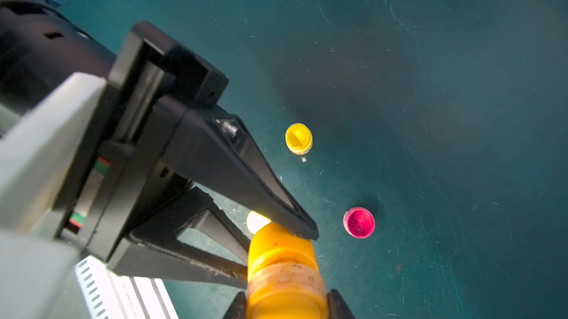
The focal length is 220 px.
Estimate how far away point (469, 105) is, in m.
0.264
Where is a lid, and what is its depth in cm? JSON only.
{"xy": [287, 316], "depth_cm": 8.9}
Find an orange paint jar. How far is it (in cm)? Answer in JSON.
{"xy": [281, 245], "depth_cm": 10.8}
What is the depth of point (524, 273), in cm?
23.9
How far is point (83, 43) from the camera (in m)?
0.101
